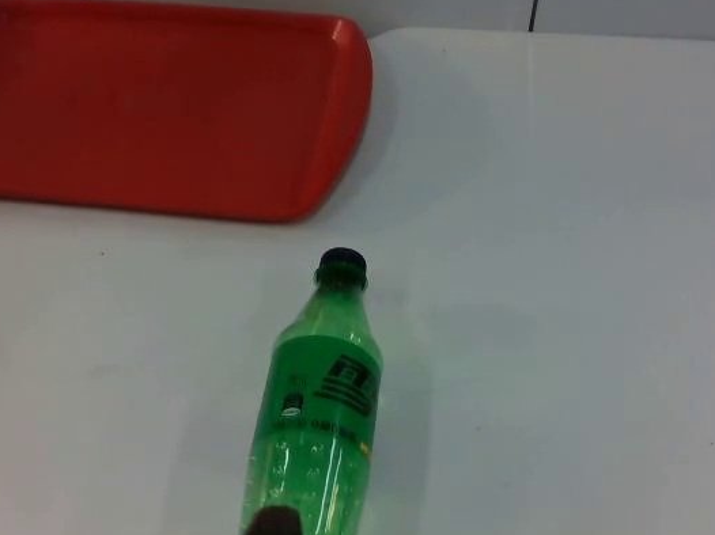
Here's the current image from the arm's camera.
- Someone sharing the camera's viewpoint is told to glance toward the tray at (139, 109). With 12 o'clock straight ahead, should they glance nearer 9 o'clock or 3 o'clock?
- 9 o'clock.
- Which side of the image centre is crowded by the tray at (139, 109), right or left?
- Left.
